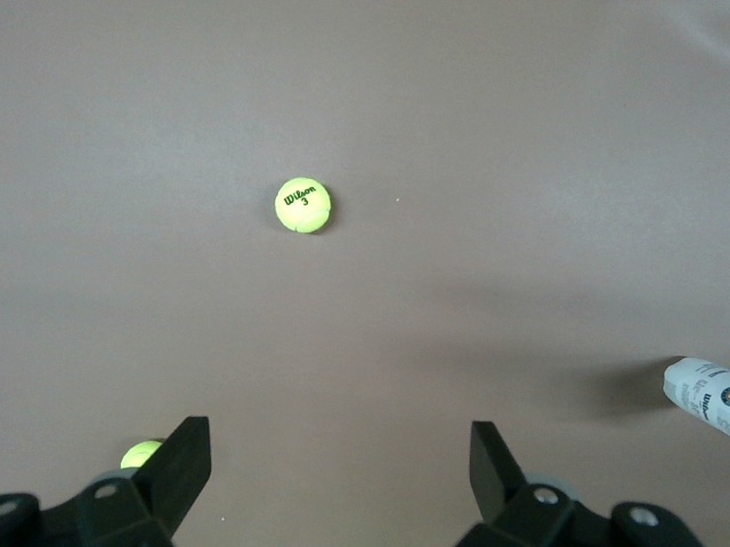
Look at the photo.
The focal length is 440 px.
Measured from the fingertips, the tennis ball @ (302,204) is 407 mm away.
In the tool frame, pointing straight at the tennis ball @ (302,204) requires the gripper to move up.
